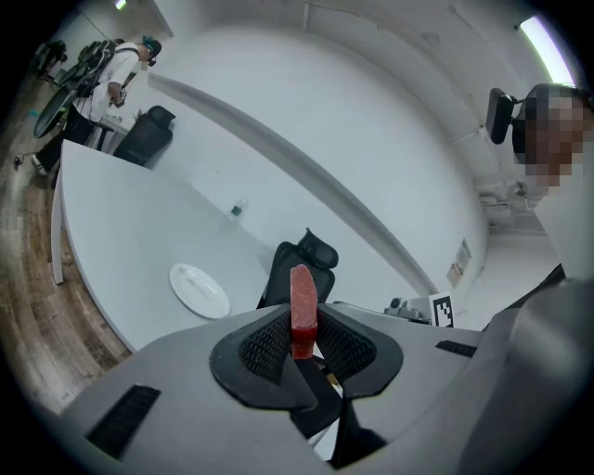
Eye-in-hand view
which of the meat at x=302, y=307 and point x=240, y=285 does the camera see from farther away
I think point x=240, y=285.
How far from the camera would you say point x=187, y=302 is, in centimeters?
The camera is 22.5 centimeters from point x=187, y=302.
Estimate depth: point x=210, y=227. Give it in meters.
0.624 meters or so.
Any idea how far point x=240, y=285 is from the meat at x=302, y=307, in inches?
Somewhere around 15.8 inches.
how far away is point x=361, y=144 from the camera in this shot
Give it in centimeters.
Its depth is about 89.7 centimeters.
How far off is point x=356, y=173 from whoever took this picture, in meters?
Looks like 0.916 meters.
